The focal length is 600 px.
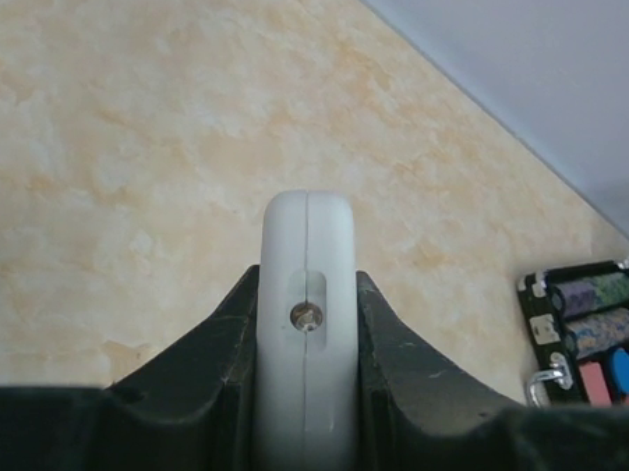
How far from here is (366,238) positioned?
1.779 ft

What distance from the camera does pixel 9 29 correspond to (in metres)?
0.39

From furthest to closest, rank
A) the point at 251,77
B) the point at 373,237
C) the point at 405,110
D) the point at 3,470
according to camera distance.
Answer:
the point at 405,110 > the point at 373,237 > the point at 251,77 > the point at 3,470

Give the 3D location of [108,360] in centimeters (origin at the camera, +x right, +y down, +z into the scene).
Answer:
(-12.5, 7.5, 36.6)

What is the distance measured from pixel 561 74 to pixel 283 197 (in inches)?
28.03

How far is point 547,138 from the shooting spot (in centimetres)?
81.3

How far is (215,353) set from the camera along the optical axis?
0.09m

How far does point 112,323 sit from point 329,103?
29.9cm

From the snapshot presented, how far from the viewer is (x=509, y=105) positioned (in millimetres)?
775

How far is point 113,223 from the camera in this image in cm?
39.3

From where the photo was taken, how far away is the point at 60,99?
39.6 centimetres

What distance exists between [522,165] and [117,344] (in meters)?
0.57

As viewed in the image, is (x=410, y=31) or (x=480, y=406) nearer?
(x=480, y=406)

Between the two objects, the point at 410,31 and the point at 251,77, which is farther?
the point at 410,31

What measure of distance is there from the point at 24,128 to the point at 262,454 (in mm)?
346

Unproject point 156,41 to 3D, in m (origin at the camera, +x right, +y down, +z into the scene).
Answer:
(-0.123, -0.152, 0.461)

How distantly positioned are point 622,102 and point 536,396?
384 millimetres

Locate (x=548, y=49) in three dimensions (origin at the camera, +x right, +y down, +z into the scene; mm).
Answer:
(274, -218, 696)

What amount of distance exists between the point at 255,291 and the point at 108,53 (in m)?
0.36

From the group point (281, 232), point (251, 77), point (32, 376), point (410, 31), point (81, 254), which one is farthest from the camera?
point (410, 31)

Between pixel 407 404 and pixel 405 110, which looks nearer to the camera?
pixel 407 404

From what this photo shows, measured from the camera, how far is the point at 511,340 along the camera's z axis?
634 mm

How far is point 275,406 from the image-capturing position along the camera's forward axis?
0.311 ft
